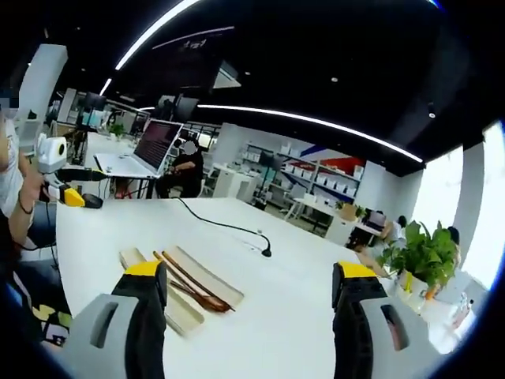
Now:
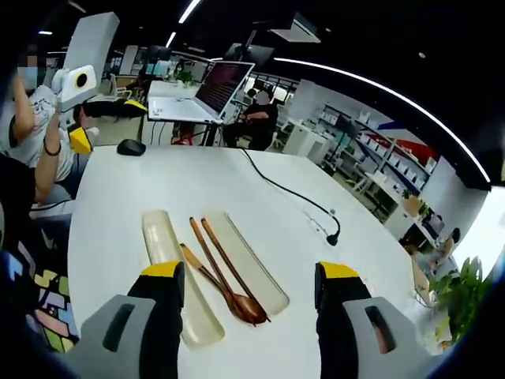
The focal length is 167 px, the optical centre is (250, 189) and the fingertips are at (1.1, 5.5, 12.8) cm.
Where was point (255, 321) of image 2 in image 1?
[224, 310]
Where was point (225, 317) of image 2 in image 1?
[199, 310]
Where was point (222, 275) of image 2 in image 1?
[189, 284]
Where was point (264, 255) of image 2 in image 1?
[215, 269]
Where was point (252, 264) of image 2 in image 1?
[207, 276]
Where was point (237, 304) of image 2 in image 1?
[206, 300]
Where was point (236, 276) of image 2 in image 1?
[198, 285]
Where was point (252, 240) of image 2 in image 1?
[203, 261]
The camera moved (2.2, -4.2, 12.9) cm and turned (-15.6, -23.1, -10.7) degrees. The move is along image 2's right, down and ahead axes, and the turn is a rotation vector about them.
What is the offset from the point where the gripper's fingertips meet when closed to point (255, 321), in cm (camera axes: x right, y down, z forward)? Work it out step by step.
Match in image 1: (224, 310)
Lens distortion: too large to triangulate
Estimated depth ≈ 18.5 cm
Right of the camera ≈ 0.7 cm
Down from the camera ≈ 19.2 cm
From the fingertips = (right, down, depth) - fingertips = (0.7, 19.2, 18.5) - (1.1, 5.5, 12.8) = (-0.4, 13.7, 5.7) cm
Would closing now pinch that exact spot? no
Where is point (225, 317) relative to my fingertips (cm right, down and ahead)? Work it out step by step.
Match in image 1: (199, 310)
Lens distortion: significant, but it mostly cancels in the depth
With the camera's turn undone = (199, 310) rotated by (15.6, 23.1, 10.7) degrees = (256, 243)
Disparity in y = 243 - 317 = -74 px
Pixels from centre = 243 - 189 = 54 px
Depth = (focal length · move down - pixels from centre · move ahead) / disparity = (167 · (-4.2) - 54 · 12.9) / (-74) = (-701.4 - 696.6) / (-74) = -1398 / (-74) = 18.9 cm
Right of the camera ≈ -3.7 cm
Down from the camera ≈ 18.7 cm
From the fingertips = (right, down, depth) - fingertips = (-3.7, 18.7, 18.9) - (1.1, 5.5, 12.8) = (-4.8, 13.2, 6.1) cm
Would closing now pinch that exact spot? no
